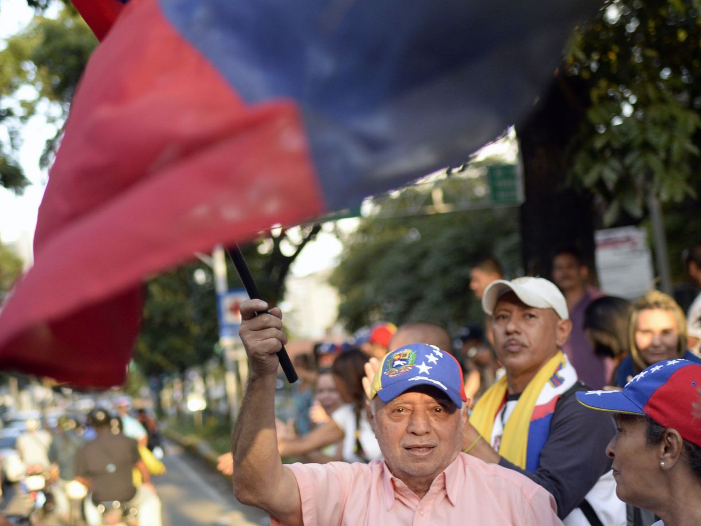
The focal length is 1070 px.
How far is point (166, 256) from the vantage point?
1.25m

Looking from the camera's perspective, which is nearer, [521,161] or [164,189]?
[164,189]

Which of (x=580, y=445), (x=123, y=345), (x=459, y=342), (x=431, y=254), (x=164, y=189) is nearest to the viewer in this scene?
(x=164, y=189)

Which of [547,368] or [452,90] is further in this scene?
[547,368]

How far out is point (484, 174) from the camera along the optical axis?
2824cm

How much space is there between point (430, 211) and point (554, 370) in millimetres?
23468

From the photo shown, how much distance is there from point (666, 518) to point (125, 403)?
21717mm

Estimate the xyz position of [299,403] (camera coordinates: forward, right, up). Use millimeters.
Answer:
(12963, -615, -1698)

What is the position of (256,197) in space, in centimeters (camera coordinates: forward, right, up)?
(130, -11, 8)

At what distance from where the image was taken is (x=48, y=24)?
2271 cm

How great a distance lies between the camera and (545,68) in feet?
4.89

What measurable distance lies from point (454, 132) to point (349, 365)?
18.8ft

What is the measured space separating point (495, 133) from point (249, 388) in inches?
68.4

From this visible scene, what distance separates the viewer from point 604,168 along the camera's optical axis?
7429 millimetres

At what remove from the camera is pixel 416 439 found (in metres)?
3.45

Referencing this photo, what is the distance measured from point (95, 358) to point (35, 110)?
793 inches

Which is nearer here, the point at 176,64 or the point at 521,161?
the point at 176,64

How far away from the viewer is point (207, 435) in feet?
124

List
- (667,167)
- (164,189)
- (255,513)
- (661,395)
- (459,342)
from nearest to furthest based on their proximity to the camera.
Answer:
1. (164,189)
2. (661,395)
3. (667,167)
4. (459,342)
5. (255,513)

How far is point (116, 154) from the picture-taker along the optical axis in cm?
141

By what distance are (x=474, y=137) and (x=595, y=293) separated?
653cm

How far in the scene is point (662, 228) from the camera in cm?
1431

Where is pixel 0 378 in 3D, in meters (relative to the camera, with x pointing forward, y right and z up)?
(32.09, -10.26, -3.40)
